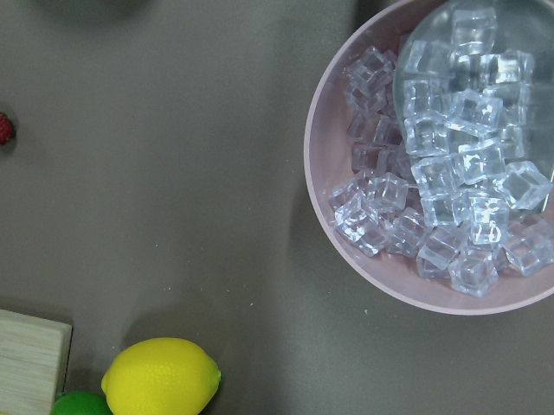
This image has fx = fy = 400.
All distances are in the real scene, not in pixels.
[request] Calculate the distance from point column 280, row 276 to point column 409, row 15.
[reply] Around 22.1 centimetres
[request] What's the distance to point column 99, row 262 from the camera position?
[reply] Around 35.7 centimetres
[request] Report the depth value at point column 137, row 232.
[reply] Around 35.4 centimetres
[request] distance from camera to point column 282, row 223?
[reply] Around 34.7 centimetres
[request] please estimate depth for point column 409, row 15
[reply] Around 25.4 centimetres
[request] Kindly provide the distance between point column 137, row 232 and point column 282, row 223.
[reply] Around 12.9 centimetres
[request] Need depth of point column 280, row 276 from the camera.
[reply] Around 34.8 centimetres
[request] please estimate depth for point column 41, row 194
[reply] Around 35.8 centimetres
